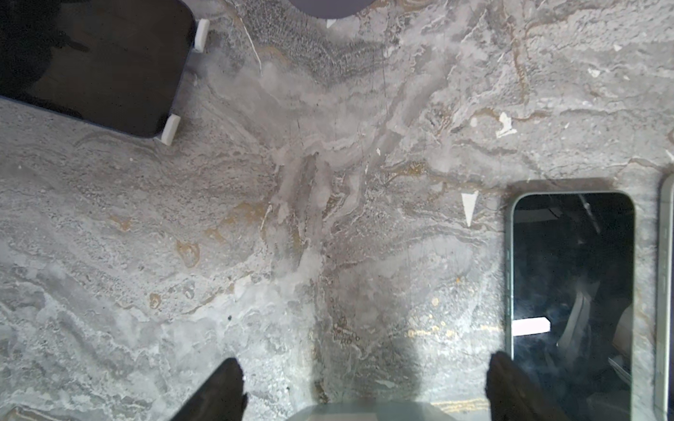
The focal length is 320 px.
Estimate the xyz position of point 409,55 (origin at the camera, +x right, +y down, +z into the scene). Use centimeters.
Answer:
(4.3, -8.6, 18.2)

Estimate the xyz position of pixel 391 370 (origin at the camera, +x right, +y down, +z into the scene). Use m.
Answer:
(0.034, 0.089, 0.198)

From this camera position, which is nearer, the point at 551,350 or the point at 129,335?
the point at 551,350

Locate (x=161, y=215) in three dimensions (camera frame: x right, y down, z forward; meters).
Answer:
(-0.103, 0.002, 0.201)

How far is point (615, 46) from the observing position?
0.17 metres

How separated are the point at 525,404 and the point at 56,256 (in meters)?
0.25

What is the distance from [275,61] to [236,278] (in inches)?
4.82

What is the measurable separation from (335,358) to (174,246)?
11.4 centimetres

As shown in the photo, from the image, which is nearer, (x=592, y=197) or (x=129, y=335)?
(x=592, y=197)

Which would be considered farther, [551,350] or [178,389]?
[178,389]

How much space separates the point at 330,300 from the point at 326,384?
0.05m

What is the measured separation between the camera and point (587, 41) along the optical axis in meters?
0.17

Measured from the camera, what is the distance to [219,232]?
199mm

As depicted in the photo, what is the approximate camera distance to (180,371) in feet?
0.68

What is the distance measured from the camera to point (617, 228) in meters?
0.17

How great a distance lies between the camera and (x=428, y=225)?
0.19 meters

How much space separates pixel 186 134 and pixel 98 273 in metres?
0.09

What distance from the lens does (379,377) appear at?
0.652 feet

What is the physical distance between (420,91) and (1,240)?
26.2 centimetres

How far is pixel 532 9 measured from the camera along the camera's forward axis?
0.17m

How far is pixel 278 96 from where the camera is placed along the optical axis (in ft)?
0.62
